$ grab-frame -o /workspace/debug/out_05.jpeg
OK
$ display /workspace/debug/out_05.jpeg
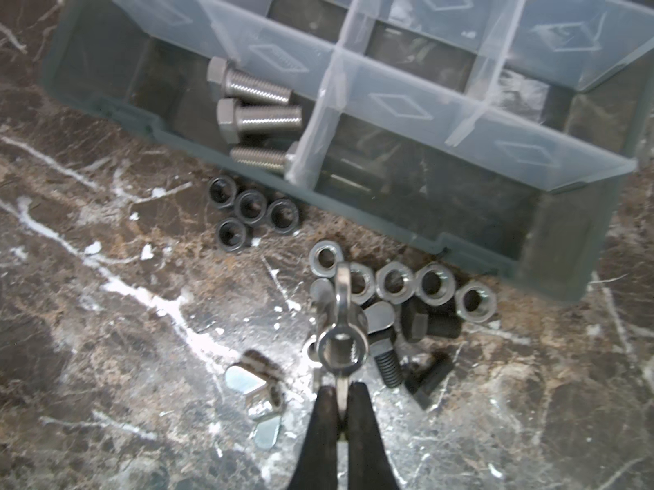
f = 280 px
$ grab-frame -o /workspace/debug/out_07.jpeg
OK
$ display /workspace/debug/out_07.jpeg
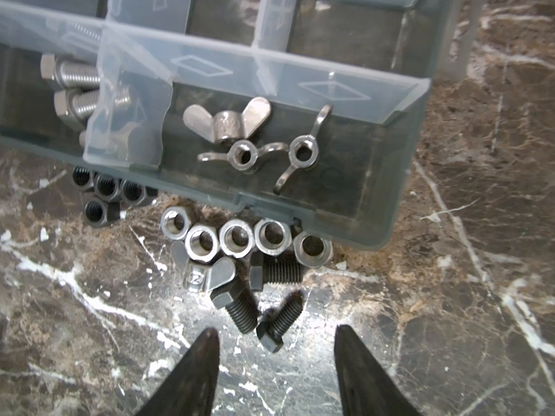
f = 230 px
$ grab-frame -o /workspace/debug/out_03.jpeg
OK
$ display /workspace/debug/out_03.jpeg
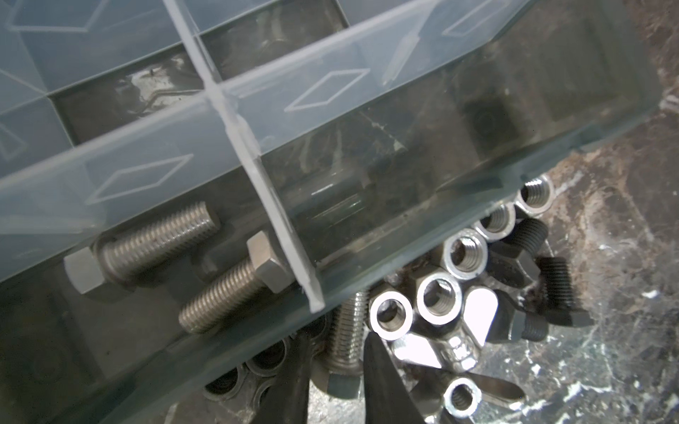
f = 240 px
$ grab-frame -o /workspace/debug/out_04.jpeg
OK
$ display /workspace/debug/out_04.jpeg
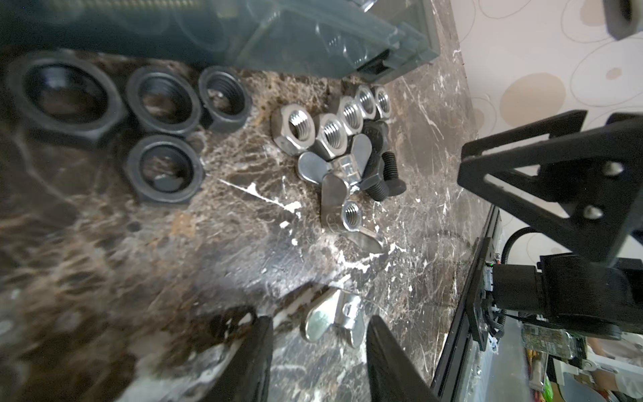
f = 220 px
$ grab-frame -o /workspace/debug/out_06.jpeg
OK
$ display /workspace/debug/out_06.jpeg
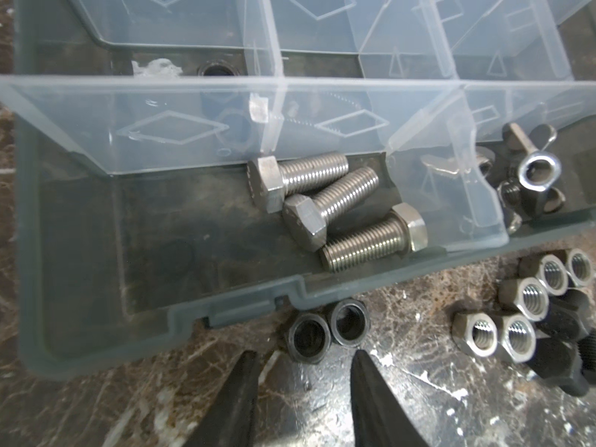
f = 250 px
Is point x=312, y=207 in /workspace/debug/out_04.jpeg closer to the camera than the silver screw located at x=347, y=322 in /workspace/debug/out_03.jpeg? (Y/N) N.
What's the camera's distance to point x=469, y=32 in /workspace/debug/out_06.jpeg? 6.2in.
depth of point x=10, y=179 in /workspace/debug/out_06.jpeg 4.3in.
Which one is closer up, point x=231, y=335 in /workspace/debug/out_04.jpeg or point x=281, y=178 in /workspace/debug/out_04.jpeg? Point x=231, y=335 in /workspace/debug/out_04.jpeg.
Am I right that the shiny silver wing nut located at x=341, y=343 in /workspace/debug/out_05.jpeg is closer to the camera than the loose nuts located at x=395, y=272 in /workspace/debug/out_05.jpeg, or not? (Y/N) Y.
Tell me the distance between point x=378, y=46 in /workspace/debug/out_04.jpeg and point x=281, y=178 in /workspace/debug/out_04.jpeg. 3.1in.
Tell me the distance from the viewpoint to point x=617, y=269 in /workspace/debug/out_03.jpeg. 5.5in.
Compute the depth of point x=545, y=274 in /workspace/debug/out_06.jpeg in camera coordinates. 6.3in.
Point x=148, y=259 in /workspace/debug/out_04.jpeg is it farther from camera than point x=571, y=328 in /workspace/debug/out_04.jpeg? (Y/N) N.
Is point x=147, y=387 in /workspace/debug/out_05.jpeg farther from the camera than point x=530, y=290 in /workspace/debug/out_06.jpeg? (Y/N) Y.
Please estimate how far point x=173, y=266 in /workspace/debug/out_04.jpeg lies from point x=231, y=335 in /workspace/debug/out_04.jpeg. 1.4in.
